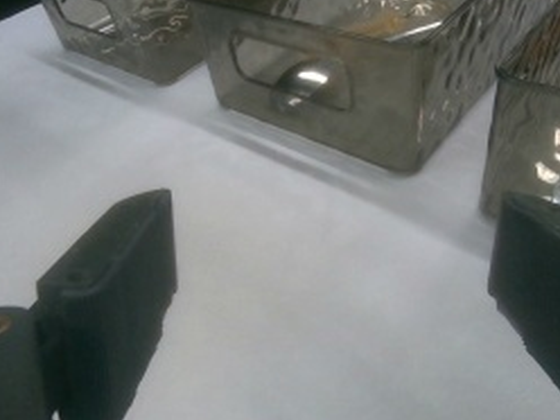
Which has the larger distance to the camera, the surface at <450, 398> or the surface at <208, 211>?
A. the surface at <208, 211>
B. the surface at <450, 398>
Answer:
A. the surface at <208, 211>
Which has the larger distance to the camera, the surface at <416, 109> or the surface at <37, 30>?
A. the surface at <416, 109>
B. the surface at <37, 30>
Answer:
B. the surface at <37, 30>
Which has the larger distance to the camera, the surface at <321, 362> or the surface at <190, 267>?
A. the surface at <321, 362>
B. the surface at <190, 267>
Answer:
B. the surface at <190, 267>
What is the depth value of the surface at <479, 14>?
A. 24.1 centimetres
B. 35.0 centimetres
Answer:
A. 24.1 centimetres
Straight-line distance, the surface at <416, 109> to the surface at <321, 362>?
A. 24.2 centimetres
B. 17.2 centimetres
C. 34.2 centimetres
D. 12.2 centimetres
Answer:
D. 12.2 centimetres
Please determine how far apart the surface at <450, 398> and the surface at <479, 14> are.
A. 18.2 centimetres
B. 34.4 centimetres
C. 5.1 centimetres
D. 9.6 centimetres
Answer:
A. 18.2 centimetres
